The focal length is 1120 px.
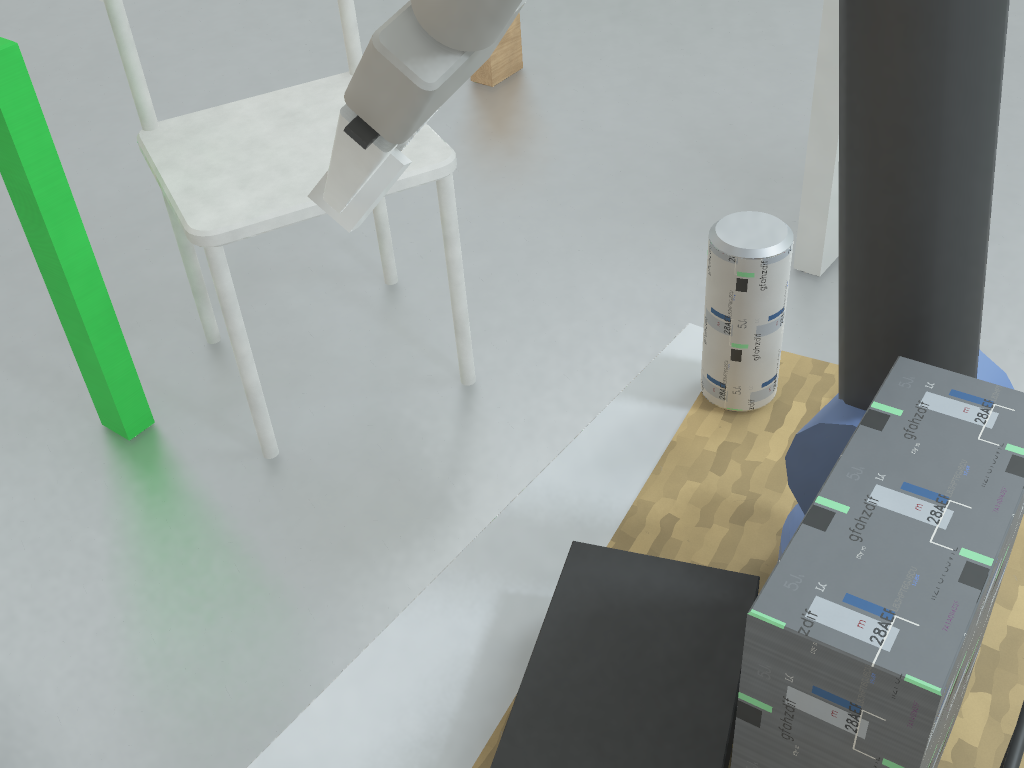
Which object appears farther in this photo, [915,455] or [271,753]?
[271,753]

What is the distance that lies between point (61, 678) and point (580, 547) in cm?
124.1

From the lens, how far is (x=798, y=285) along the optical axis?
7.288ft

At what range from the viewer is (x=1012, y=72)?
2875 millimetres

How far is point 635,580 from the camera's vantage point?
1.978 feet

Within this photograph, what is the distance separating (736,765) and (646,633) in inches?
5.54

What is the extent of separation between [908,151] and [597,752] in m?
0.302

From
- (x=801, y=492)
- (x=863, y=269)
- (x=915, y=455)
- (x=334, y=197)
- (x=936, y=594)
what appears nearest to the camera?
(x=936, y=594)

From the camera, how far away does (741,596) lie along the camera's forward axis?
0.590 meters

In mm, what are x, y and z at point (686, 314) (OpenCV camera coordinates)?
(339, -135, 2172)

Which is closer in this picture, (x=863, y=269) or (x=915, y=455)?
(x=915, y=455)

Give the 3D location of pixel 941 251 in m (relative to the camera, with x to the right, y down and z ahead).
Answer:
(0.185, -0.057, 0.481)

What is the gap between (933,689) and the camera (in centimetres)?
35.2

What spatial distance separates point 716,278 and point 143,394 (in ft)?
4.881

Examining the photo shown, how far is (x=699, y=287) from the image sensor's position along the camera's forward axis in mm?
2238

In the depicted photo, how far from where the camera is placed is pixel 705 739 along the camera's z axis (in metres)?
0.526

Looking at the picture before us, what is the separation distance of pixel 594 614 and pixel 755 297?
0.241 m

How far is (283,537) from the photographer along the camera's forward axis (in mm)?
1787

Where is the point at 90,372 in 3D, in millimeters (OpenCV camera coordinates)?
(-725, -20, 1921)

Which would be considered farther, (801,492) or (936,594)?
(801,492)

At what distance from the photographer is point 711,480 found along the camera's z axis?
2.385 ft

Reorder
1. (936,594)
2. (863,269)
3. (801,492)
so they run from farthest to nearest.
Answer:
(801,492)
(863,269)
(936,594)

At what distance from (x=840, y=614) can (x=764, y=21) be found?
123.15 inches
